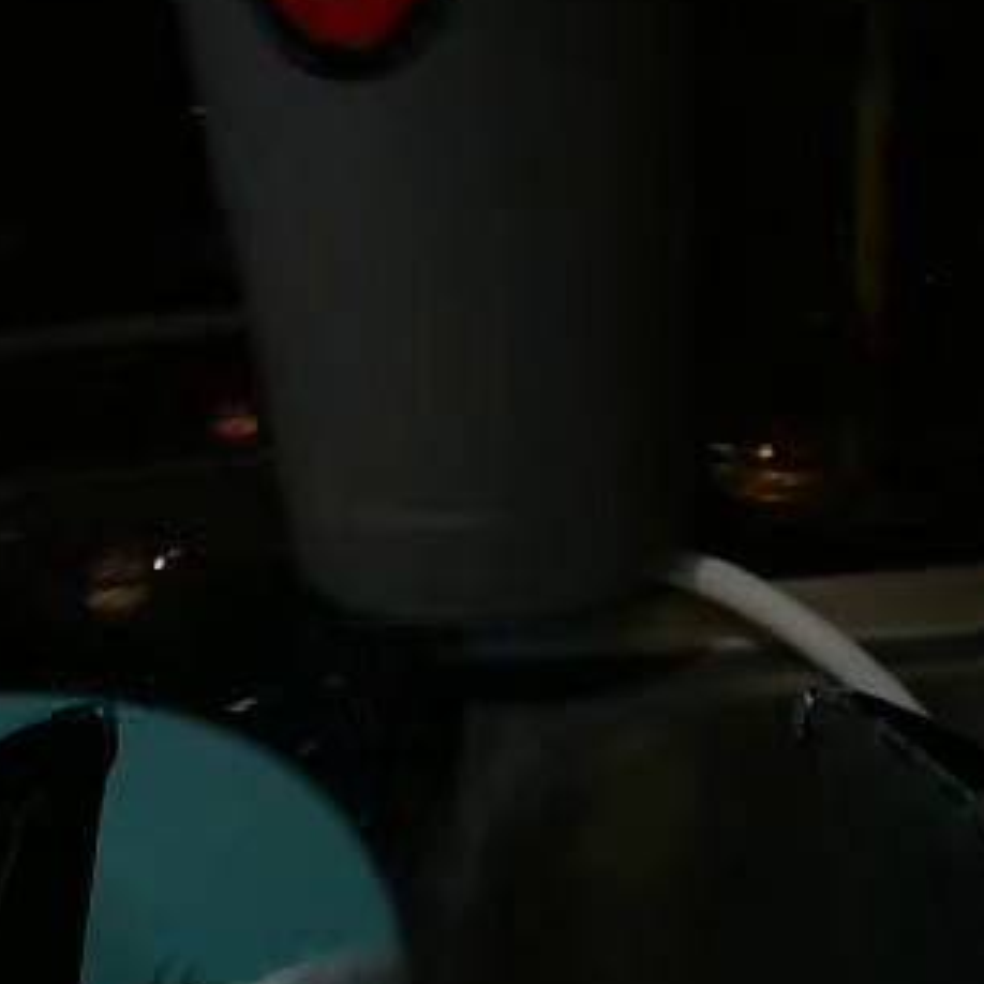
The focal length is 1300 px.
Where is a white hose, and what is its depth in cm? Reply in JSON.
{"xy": [705, 577], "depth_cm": 34.9}
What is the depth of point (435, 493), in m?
0.31
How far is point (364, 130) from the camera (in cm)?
27.7
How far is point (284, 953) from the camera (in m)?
0.21
